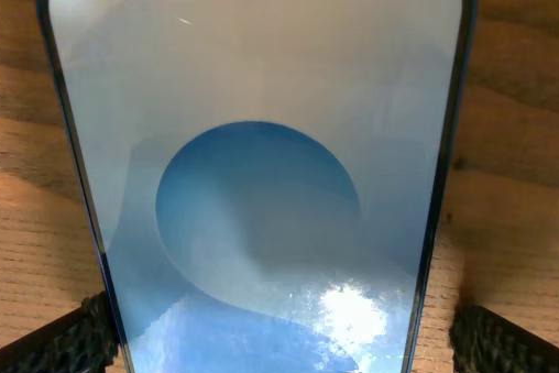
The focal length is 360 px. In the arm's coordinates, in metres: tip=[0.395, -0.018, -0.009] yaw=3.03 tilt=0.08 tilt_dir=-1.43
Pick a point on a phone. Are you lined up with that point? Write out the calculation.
Phone: pixel (259, 110)
Going straight down, the gripper lands at: (281, 324)
Gap right in the image ≈ -0.004 m
Gap up in the image ≈ 0.057 m
Image right, in the arm's axes = (cos(yaw), sin(yaw)) = (cos(3.03), sin(3.03)) = (-0.994, 0.111)
Image up, in the arm's axes = (-sin(yaw), cos(yaw)) = (-0.111, -0.994)
Move = gap right · image right + gap up · image up = -0.004 · (-0.994, 0.111) + 0.057 · (-0.111, -0.994) = (-0.002, -0.057) m
Target = tip + move = (0.395, -0.018) + (-0.002, -0.057) = (0.393, -0.075) m
Length of the move = √((-0.002)² + (-0.057)²) = 0.057 m
Lined up (within 0.02 m)? 0.057 ≥ 0.02, so no
